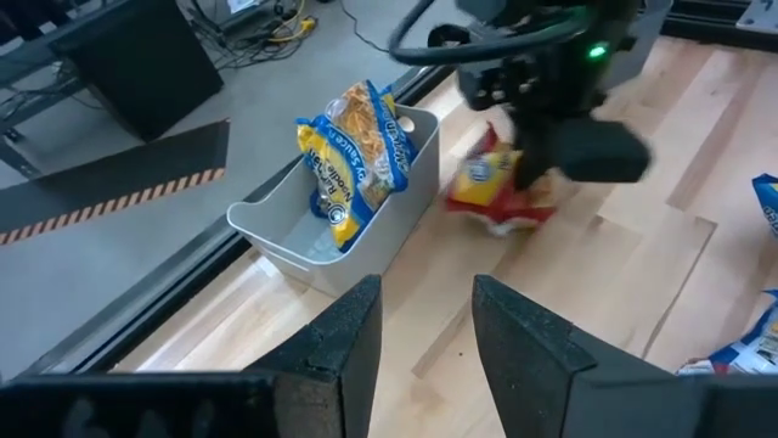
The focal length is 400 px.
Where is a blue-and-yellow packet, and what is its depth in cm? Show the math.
Position in the image: (358, 147)
Edge pixels: (319, 187), (405, 134)
Span in pixels = √((405 - 319)² + (187 - 134)²) = 101 px
Physical span ≈ 10.1 cm
Depth = focal length · physical span / span in pixels = 400 · 10.1 / 101 = 40.0 cm
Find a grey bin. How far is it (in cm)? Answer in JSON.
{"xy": [289, 235], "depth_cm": 42.0}
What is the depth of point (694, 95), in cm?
45.5
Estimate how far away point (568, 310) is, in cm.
32.9
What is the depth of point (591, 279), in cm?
34.2
